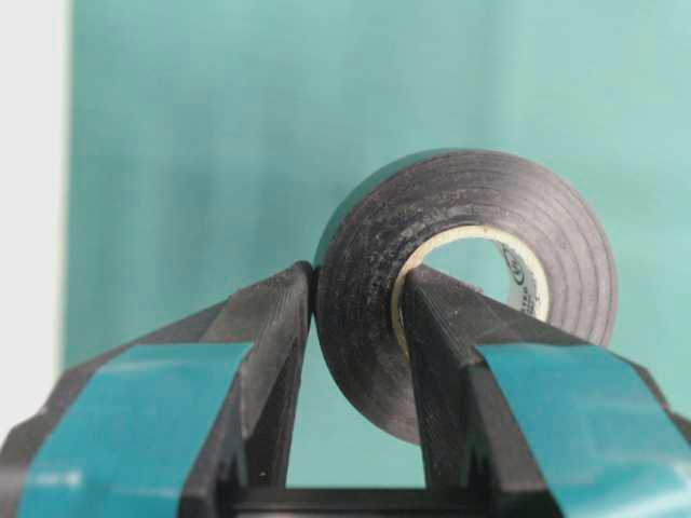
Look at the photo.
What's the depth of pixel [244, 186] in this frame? About 23.2 cm
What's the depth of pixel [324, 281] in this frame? About 14.1 cm
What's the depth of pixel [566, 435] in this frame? About 7.4 cm
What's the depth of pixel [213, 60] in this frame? About 22.7 cm
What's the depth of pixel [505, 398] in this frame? About 8.2 cm
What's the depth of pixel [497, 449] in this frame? About 7.3 cm
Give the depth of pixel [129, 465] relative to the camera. About 7.0 cm
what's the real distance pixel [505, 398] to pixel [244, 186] About 16.4 cm
